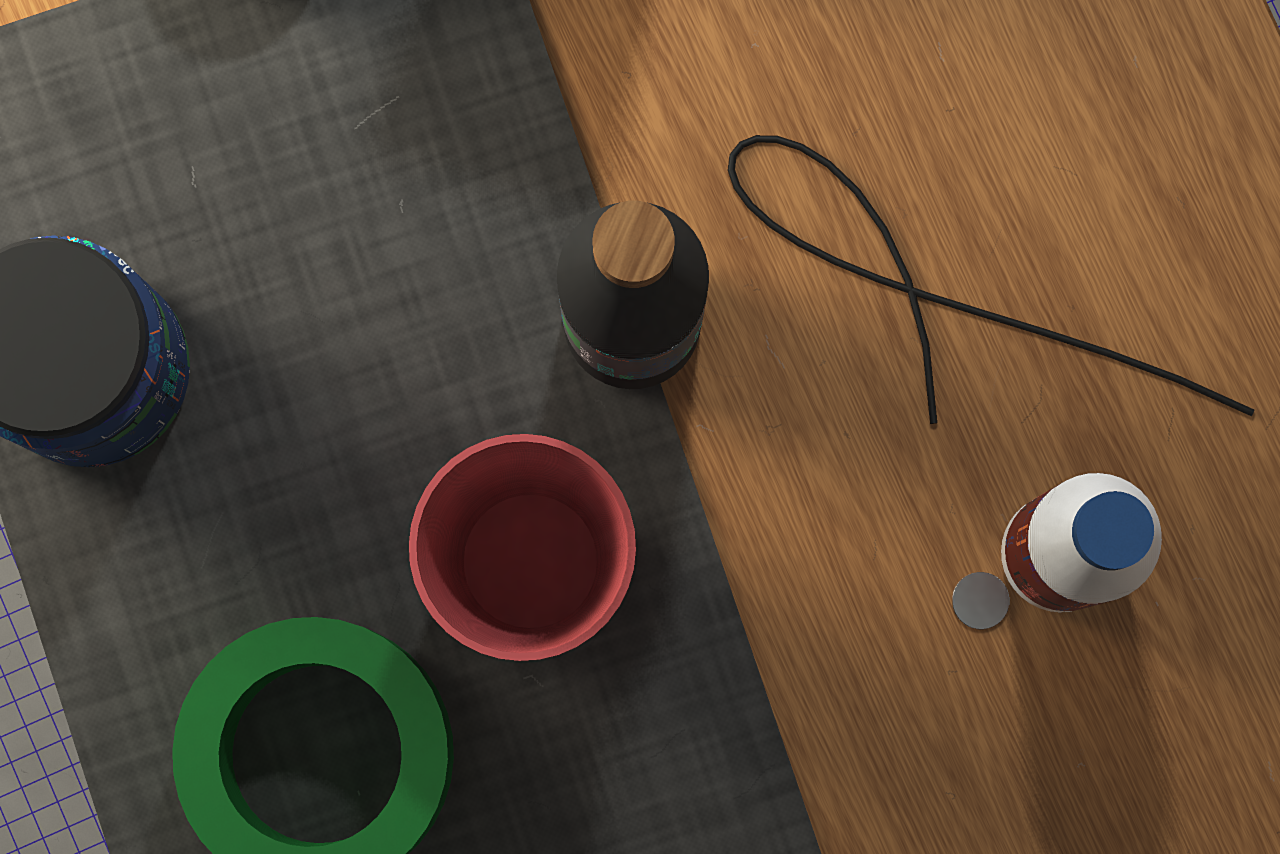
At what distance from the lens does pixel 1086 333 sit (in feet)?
4.675

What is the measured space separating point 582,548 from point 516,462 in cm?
8.0

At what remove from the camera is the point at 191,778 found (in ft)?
4.444

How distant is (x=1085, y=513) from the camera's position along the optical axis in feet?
4.127

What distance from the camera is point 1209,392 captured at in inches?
55.88

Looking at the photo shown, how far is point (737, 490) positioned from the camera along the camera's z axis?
1.418 m

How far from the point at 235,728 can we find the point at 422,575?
14.7cm

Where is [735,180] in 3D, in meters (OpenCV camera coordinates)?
(0.042, -0.108, 1.427)

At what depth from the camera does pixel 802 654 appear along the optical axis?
4.630 feet

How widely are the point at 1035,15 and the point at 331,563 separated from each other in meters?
0.391

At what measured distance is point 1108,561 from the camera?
4.122ft

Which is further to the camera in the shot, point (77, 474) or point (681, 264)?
point (77, 474)

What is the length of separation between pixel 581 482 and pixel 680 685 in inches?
4.57

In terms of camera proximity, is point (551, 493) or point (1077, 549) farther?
point (551, 493)

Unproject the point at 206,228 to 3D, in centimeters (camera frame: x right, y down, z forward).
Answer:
(-18.9, -8.7, 142.5)

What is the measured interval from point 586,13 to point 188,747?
0.364m

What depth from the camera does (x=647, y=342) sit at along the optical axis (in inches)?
50.20

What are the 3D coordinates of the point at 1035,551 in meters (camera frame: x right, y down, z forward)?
(0.158, 0.050, 1.304)

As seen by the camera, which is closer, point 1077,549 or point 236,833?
point 1077,549

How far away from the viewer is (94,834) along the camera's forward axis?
7.396ft

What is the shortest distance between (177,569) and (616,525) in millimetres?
209
